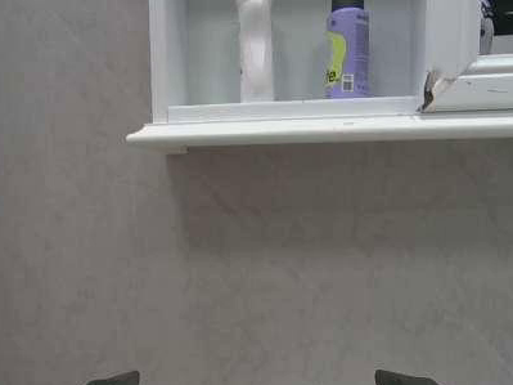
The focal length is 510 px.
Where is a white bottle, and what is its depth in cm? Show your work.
Location: (256, 32)
Endpoints: (238, 33), (271, 32)
Span in the image = √((271 − 238)² + (33 − 32)²) = 33 px
Physical span ≈ 3.6 cm
Distance from the camera = focal length × physical span / span in the image = 510 × 3.6 / 33 = 55.6 cm
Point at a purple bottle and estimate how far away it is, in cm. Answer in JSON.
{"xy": [349, 40], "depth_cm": 50.2}
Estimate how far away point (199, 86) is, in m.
0.612
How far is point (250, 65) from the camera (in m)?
0.531
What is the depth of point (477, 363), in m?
0.599
